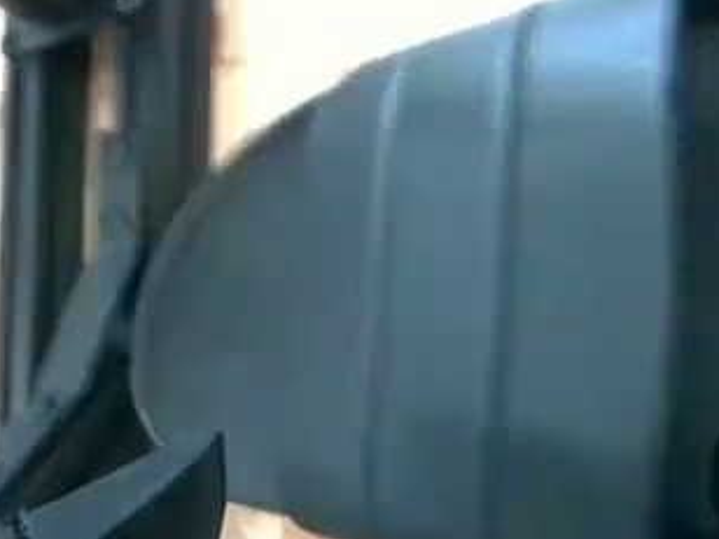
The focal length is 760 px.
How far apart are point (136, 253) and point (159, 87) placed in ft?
0.163

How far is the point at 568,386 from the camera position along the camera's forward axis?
0.367 ft

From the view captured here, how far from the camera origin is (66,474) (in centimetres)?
19.8

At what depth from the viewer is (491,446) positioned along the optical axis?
118 mm

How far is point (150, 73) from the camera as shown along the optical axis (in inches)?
8.82

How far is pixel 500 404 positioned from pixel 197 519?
0.050m

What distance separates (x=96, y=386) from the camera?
0.199 m

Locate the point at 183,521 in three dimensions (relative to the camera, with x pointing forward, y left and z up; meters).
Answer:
(0.089, 0.021, -0.030)

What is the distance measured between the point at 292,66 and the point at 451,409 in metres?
0.128

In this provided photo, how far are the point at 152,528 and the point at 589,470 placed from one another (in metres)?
0.063

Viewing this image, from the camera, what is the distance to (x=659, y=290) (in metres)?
0.106

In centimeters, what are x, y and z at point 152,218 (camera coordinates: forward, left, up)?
(21.2, 5.6, 1.4)

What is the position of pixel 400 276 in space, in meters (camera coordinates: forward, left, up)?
(0.130, -0.007, -0.001)

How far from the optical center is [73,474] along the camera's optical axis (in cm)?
20.0

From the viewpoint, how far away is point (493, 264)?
0.393ft

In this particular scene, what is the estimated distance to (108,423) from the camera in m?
0.203

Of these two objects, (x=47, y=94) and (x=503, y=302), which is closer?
(x=503, y=302)

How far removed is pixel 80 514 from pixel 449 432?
0.207ft
